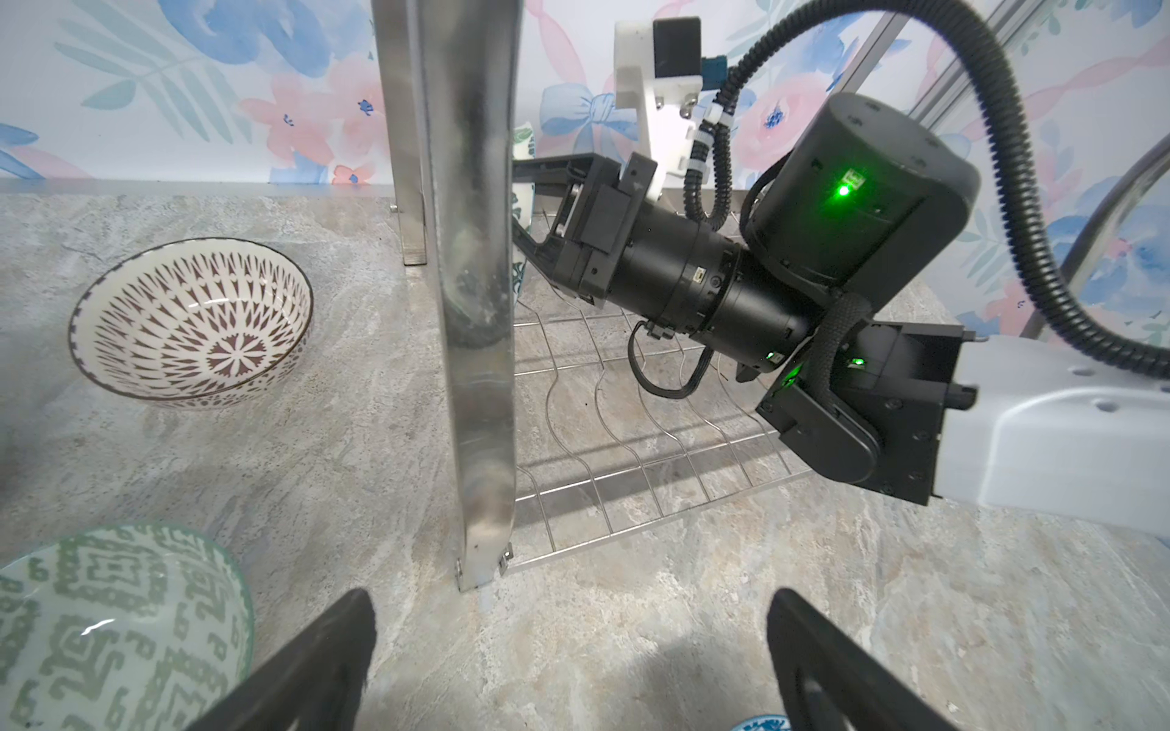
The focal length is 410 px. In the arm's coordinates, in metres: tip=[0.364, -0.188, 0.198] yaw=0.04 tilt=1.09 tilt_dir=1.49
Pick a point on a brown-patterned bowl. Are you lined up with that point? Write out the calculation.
Brown-patterned bowl: at (189, 328)
Where the gripper would land, going straight down: (500, 655)
Offset right in the image: about -0.225 m
Offset up in the image: about 0.172 m
Image right, in the arm's axes = (cos(yaw), sin(yaw)) = (cos(0.04), sin(0.04)) = (0.999, 0.040)
Image up, in the arm's axes = (-sin(yaw), cos(yaw)) = (-0.040, 0.999)
Move = offset right * image right + offset up * image up = -0.225 * (0.999, 0.040) + 0.172 * (-0.040, 0.999) = (-0.232, 0.163) m
Goal = tip + move = (0.364, -0.188) + (-0.232, 0.163) = (0.132, -0.025) m
Length of the move = sqrt((-0.232)^2 + 0.163^2) = 0.284 m
Lined up (within 0.02 m)? 0.284 >= 0.02, so no
